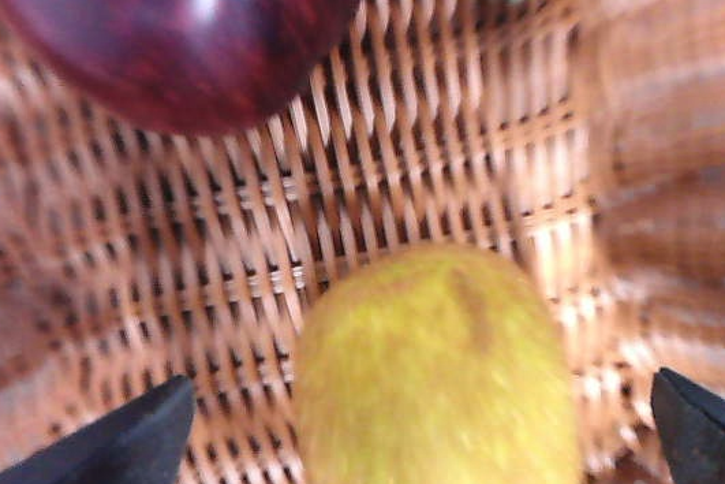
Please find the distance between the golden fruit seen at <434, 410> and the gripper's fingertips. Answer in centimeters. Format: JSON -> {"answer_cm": 1.4}
